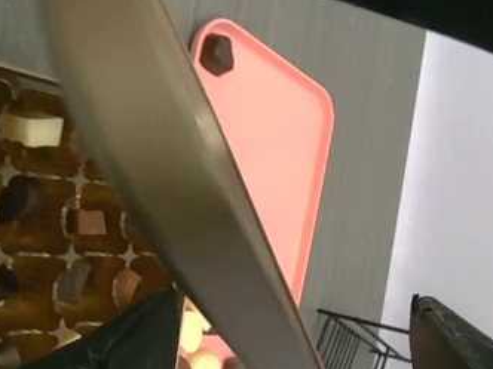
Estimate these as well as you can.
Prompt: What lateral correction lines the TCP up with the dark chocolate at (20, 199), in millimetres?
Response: 150 mm left

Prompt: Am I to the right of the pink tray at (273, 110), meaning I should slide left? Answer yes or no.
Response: Yes

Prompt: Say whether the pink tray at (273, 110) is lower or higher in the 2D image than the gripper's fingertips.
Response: Higher

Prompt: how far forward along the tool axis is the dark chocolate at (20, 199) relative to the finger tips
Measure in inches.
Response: 5.1 in

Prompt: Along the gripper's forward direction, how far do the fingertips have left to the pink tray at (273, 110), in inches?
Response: 13.9 in

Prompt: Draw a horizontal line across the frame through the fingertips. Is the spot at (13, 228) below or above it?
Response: Above

